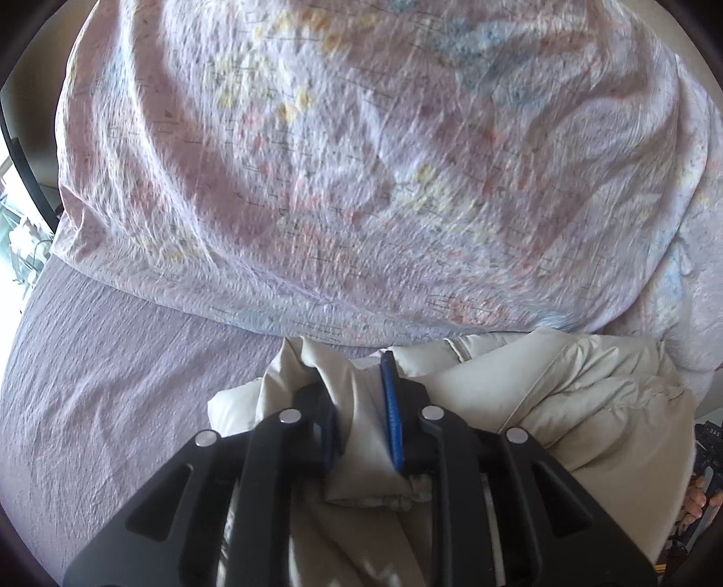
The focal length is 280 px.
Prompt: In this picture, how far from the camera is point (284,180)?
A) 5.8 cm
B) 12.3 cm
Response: B) 12.3 cm

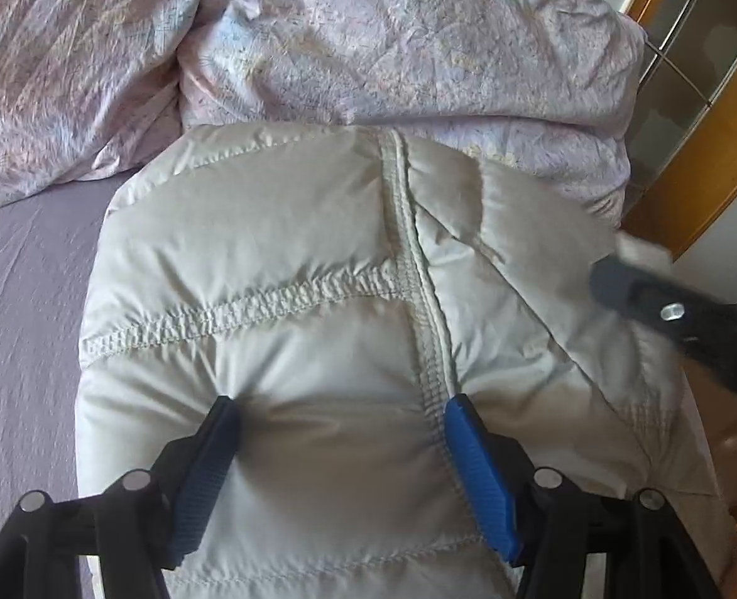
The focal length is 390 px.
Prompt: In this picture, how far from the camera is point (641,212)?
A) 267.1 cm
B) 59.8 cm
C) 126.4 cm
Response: C) 126.4 cm

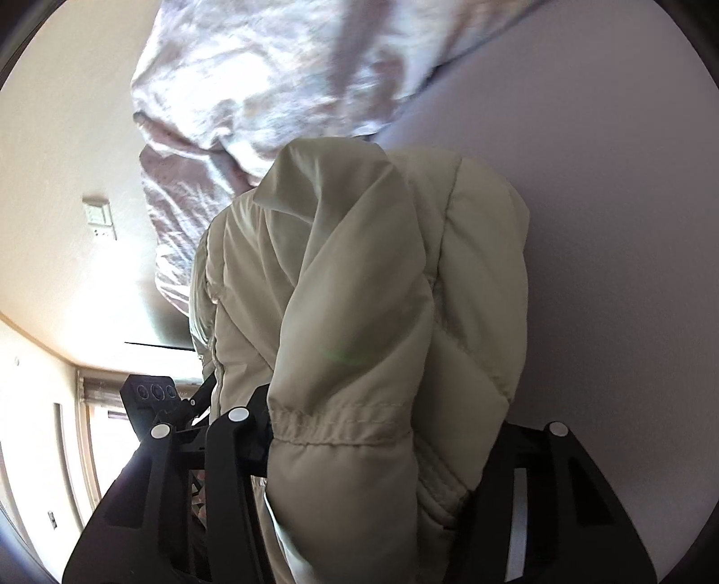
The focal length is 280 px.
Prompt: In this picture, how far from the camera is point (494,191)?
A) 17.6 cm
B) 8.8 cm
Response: B) 8.8 cm

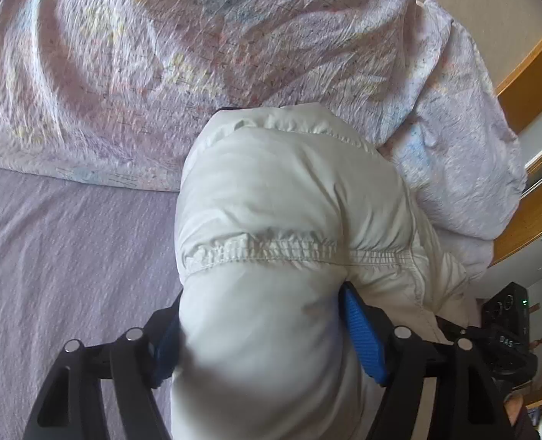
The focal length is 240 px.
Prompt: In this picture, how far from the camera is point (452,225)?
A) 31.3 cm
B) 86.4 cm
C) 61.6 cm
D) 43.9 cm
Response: A) 31.3 cm

